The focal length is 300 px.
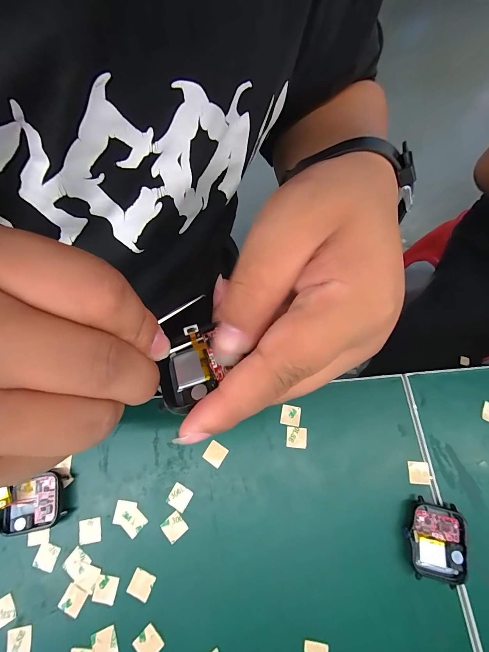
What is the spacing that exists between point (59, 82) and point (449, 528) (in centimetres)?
34.1

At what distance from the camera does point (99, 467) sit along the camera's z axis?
0.763ft

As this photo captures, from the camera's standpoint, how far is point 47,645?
196 millimetres

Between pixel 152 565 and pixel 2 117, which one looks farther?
pixel 152 565

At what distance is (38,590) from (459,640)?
280mm

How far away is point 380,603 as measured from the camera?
7.88 inches

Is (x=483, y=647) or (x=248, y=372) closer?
(x=248, y=372)

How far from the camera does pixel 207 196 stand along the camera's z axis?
0.681 ft

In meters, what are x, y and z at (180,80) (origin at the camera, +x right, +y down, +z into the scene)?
(-0.032, -0.122, 0.150)

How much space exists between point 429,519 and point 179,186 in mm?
279

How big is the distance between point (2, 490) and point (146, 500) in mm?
101

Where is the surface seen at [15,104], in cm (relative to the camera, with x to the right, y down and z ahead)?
(-9.9, -9.6, 13.0)

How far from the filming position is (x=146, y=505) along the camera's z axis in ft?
0.73

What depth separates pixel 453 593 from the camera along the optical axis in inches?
7.82

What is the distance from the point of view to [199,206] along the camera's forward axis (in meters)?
0.21

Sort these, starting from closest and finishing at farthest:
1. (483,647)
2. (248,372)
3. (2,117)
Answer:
(248,372) < (2,117) < (483,647)

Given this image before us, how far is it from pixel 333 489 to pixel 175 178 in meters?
0.24

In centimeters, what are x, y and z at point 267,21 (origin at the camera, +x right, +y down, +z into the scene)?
(1.1, -15.3, 15.1)

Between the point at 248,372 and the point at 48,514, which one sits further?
the point at 48,514

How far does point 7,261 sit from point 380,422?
0.25 metres

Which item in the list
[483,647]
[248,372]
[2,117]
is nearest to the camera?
[248,372]

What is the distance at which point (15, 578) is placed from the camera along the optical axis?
0.21 metres

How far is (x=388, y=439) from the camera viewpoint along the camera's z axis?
235 millimetres
